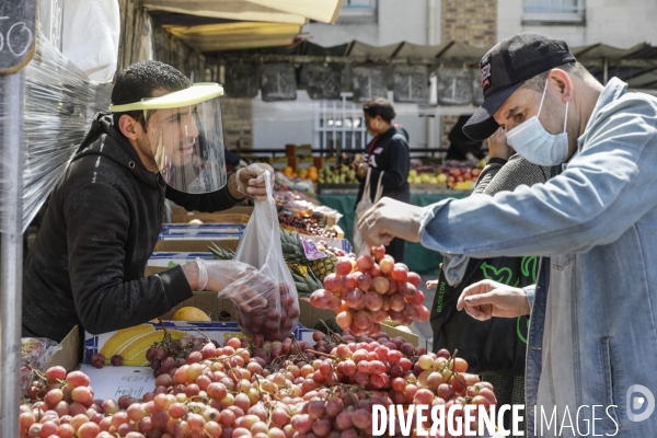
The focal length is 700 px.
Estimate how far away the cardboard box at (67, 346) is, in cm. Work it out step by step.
Edge pixels: (76, 325), (51, 366)
True size ≈ 16.9 cm
Size in the image = √((76 − 51)² + (366 − 325)²) = 48 px
Distance = focal length × true size ÷ size in the image = 700 × 16.9 ÷ 48 = 246.5 cm
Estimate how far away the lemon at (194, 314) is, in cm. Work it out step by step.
Edge pixels: (172, 317), (211, 318)
True size ≈ 15.9 cm
Size in the image = √((211 − 172)² + (318 − 317)²) = 39 px
Distance = focal length × true size ÷ size in the image = 700 × 15.9 ÷ 39 = 285.4 cm
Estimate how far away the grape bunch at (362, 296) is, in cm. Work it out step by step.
Edge pixels: (309, 297), (424, 296)
True size ≈ 31.1 cm
Size in the image = √((424 − 309)² + (297 − 296)²) = 115 px
Distance = focal length × true size ÷ size in the image = 700 × 31.1 ÷ 115 = 189.3 cm
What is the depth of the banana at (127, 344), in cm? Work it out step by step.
Edge pixels: (106, 341), (159, 340)
True size ≈ 19.8 cm
Size in the image = √((159 − 106)² + (341 − 340)²) = 53 px
Distance = focal length × true size ÷ size in the image = 700 × 19.8 ÷ 53 = 261.5 cm
